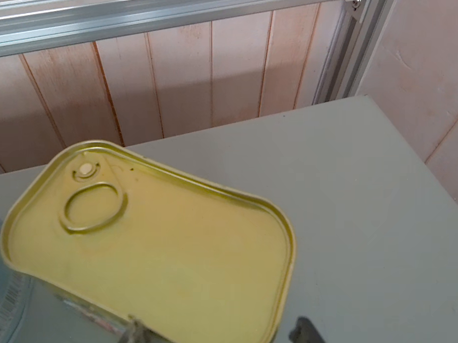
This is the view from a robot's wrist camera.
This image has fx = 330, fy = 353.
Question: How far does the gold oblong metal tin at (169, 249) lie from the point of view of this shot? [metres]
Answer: 0.116 m

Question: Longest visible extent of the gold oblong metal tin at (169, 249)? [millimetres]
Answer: 101 mm

